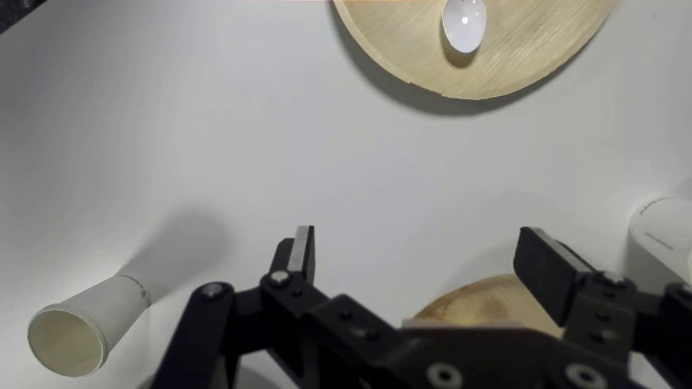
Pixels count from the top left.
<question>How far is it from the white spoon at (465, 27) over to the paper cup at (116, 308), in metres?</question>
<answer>about 0.439 metres</answer>
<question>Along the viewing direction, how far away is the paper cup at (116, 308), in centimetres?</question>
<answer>about 41.1 centimetres</answer>
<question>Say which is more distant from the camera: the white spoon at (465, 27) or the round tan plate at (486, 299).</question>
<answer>the round tan plate</answer>
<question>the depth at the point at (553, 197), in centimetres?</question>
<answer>about 39.7 centimetres</answer>
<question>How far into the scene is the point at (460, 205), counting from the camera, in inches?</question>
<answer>about 15.9 inches</answer>
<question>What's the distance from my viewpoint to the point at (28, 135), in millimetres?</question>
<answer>about 413 millimetres</answer>
